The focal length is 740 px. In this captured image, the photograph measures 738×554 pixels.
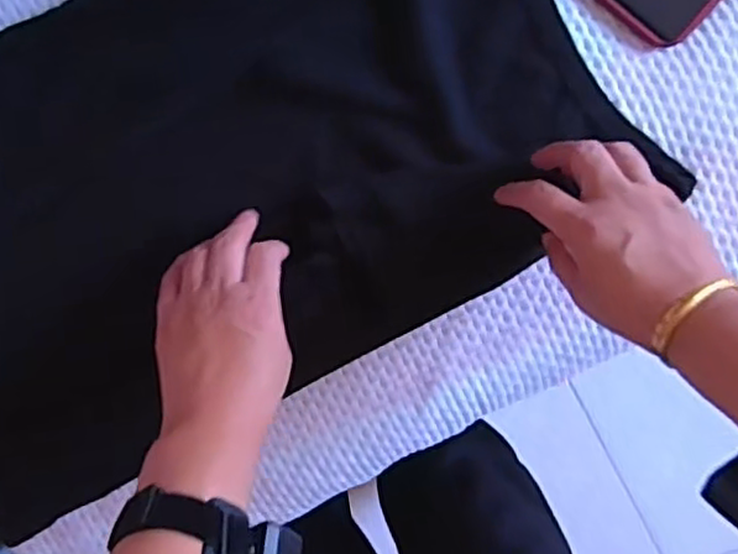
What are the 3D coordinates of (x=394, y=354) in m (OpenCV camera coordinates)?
(0.015, 0.055, 0.571)

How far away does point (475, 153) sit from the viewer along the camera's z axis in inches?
20.40

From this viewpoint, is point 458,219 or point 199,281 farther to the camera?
point 458,219

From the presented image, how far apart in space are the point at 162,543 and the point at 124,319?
0.24 meters

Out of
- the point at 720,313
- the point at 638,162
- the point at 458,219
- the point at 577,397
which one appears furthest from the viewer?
the point at 577,397

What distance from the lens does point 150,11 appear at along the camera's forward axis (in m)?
0.47

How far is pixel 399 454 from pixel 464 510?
9.55 inches

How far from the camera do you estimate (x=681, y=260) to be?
1.463 ft

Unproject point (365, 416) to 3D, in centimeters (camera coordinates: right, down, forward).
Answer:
(-0.7, 10.2, 58.0)

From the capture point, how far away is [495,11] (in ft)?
1.64

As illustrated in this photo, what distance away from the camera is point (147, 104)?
50.6 centimetres

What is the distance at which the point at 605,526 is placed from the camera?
1236 millimetres

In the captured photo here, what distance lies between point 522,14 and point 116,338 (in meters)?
0.38

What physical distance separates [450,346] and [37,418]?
12.72 inches

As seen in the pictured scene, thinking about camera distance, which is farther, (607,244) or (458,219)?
(458,219)

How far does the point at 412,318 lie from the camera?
539mm

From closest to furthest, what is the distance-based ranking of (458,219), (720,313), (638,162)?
(720,313) < (638,162) < (458,219)

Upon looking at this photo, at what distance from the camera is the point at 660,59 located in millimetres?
532

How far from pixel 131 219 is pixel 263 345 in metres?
0.17

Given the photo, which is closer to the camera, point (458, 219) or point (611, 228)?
point (611, 228)

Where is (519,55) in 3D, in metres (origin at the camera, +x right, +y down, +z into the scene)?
(0.100, -0.153, 0.513)

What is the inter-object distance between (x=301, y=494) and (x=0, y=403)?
0.801ft

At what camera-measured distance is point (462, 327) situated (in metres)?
0.57
